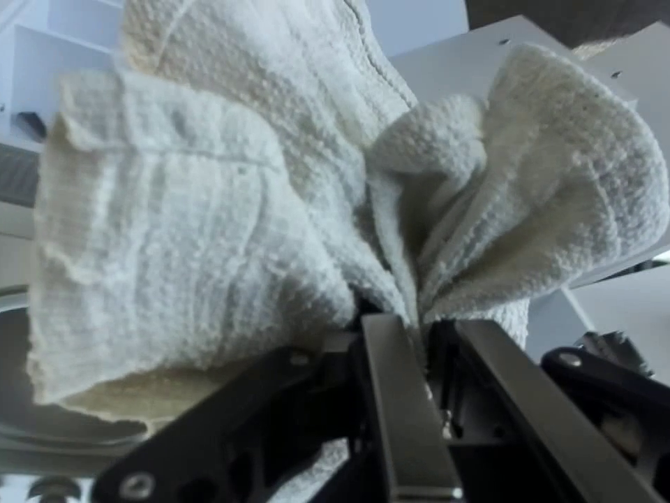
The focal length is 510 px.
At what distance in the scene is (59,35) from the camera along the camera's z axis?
414mm

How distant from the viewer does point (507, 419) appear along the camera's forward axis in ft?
0.331

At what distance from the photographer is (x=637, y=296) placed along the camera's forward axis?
1.457 ft

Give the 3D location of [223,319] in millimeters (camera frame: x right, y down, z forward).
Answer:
(-27, 16, 121)

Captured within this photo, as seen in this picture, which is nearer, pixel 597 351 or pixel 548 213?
pixel 548 213

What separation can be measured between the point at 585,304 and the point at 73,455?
429 millimetres

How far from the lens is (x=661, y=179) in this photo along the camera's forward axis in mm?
127

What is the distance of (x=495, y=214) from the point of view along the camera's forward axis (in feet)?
0.438

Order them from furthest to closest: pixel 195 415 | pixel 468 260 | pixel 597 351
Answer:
pixel 597 351, pixel 468 260, pixel 195 415

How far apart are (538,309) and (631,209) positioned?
0.364m

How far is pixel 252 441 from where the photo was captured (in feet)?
0.305

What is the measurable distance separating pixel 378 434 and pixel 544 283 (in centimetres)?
6.6

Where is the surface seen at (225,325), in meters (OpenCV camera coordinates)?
(-0.026, 0.018, 0.122)

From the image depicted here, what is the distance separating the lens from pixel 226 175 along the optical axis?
0.114 m

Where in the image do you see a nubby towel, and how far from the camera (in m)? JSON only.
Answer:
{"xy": [206, 244], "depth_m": 0.114}

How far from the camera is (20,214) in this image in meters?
0.248

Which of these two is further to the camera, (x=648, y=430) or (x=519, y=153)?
(x=519, y=153)

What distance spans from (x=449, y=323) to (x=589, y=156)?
5.4 cm
